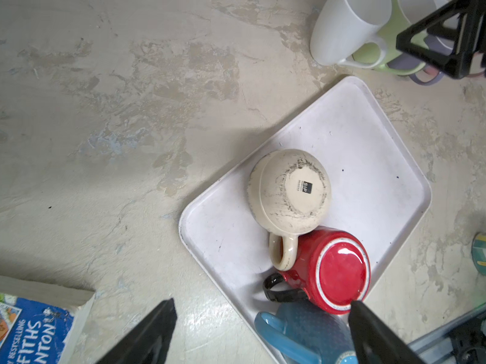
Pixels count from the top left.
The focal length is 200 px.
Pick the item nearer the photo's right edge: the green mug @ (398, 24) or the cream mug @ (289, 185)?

The green mug

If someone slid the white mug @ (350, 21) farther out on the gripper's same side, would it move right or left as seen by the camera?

Right

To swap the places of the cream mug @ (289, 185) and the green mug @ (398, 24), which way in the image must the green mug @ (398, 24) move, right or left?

Left

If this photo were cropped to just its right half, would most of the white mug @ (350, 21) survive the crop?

Yes

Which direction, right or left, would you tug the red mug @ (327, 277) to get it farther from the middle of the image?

Right

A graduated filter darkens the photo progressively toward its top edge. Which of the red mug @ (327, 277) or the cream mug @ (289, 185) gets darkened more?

The cream mug

